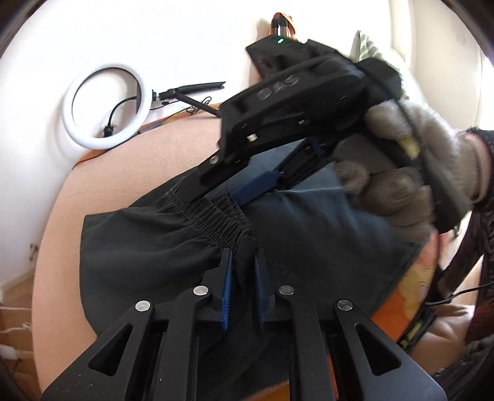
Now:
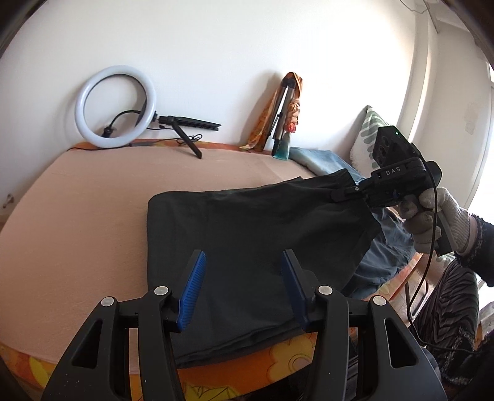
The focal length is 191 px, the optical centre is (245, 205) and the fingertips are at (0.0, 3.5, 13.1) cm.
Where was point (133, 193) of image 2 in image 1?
[159, 179]
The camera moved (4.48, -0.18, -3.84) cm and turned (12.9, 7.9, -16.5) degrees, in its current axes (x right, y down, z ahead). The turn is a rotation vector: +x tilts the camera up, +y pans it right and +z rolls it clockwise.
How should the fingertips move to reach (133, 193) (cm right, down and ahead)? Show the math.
Match in image 1: (159, 179)
Lens distortion: too large to triangulate
Depth by eye: about 29.0 cm
Right of the camera: about -19.3 cm
Down from the camera: about -2.1 cm
Offset = (right, down, depth) - fingertips = (-19.3, -2.1, 29.0) - (0.0, 3.5, 13.1) = (-19.3, -5.6, 15.9) cm
Between the fingers? no
